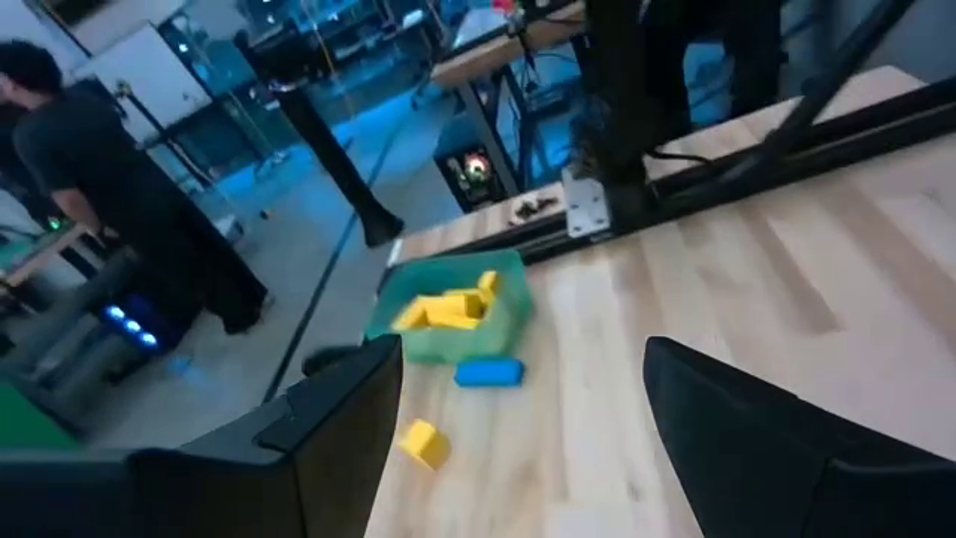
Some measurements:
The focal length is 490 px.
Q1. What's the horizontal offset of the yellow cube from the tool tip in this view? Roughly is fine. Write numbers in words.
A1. Left by seven centimetres

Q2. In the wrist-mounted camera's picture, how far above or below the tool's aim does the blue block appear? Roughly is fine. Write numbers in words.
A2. Down by twenty-two centimetres

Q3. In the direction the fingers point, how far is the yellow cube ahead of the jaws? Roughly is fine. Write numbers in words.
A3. Twenty-eight centimetres

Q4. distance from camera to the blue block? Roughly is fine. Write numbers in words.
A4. Fifty-one centimetres

